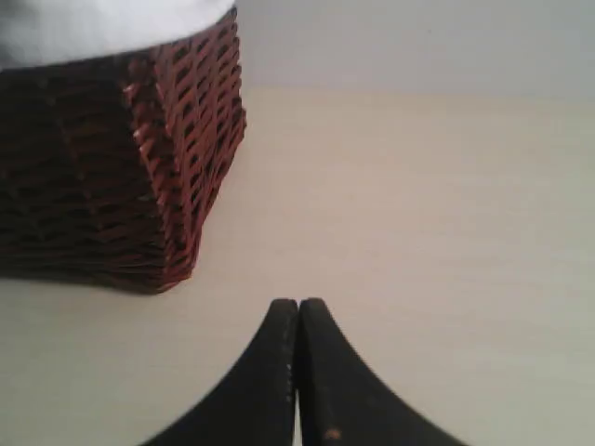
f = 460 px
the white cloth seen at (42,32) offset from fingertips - Left 12.9 cm, up 7.2 cm and forward 15.5 cm.
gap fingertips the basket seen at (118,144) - 19.1 cm.
